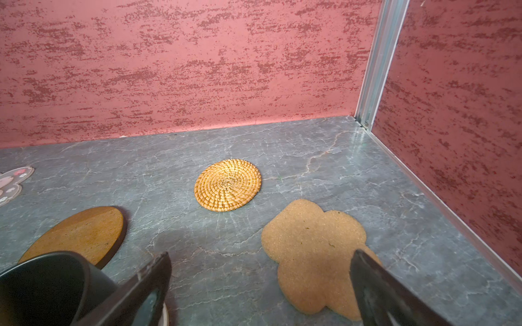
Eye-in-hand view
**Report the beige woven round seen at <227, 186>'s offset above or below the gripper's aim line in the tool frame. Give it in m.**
0.075 m down.

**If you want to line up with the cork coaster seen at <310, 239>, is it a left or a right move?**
Right.

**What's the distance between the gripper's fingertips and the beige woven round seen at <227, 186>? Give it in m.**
0.199 m.

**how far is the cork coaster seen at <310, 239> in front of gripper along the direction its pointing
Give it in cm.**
9.0 cm.

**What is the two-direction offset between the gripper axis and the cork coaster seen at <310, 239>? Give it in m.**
0.061 m right, then 0.085 m down.

